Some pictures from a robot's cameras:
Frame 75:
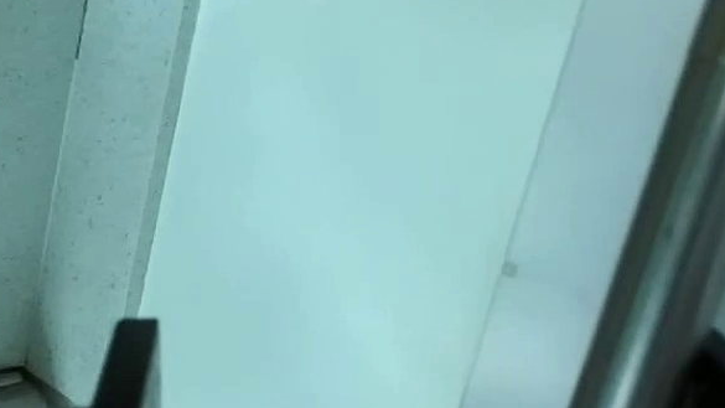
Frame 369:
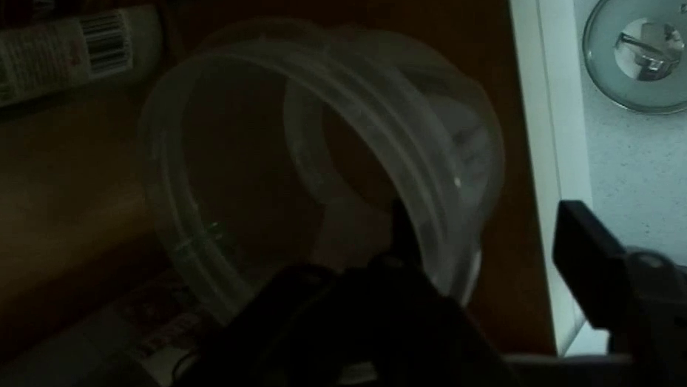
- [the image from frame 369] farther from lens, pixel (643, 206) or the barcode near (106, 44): pixel (643, 206)
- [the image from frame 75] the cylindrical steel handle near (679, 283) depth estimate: 14.5 cm
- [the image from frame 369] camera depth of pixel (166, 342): 26.0 cm
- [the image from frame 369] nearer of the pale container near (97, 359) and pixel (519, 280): pixel (519, 280)
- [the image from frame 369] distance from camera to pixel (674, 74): 60.8 cm
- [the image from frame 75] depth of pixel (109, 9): 67.4 cm
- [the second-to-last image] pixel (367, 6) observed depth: 58.3 cm
